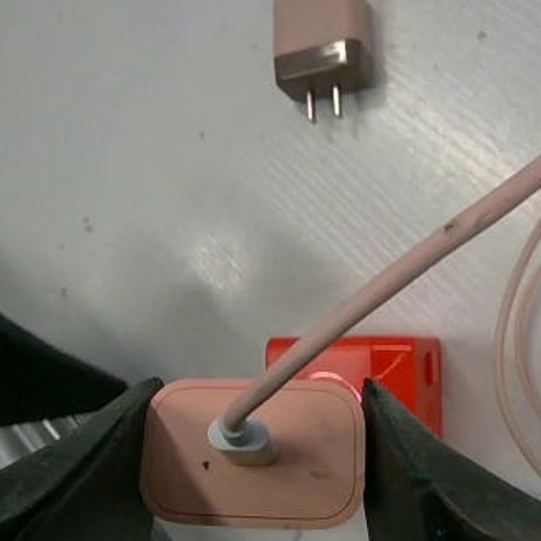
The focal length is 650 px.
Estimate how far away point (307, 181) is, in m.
0.313
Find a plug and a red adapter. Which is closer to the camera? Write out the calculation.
Plug: at (324, 55), depth: about 28.3 cm
Red adapter: at (400, 362), depth: about 23.9 cm
Compare the depths: 23.9 < 28.3
Closer to the camera: red adapter
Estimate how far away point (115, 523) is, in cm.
10.4
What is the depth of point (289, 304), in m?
0.315
